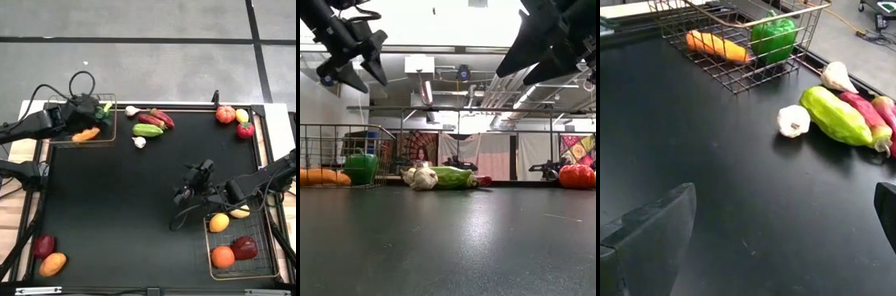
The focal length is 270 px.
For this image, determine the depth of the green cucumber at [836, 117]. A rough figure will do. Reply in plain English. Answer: Depth: 0.35 metres.
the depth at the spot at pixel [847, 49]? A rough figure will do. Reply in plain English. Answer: Approximately 2.59 metres.
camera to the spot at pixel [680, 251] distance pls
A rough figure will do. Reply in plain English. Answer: Maybe 0.09 metres.
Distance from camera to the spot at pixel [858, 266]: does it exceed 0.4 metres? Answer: no
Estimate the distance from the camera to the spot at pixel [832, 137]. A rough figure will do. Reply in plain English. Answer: 0.37 metres, roughly.
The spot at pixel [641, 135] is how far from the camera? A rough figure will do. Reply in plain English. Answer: The spot at pixel [641, 135] sits about 0.36 metres away.
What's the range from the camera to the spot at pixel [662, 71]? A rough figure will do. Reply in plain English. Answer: 0.47 metres or so.
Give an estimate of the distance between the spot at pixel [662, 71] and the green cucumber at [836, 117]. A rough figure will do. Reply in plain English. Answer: Looks like 0.31 metres.
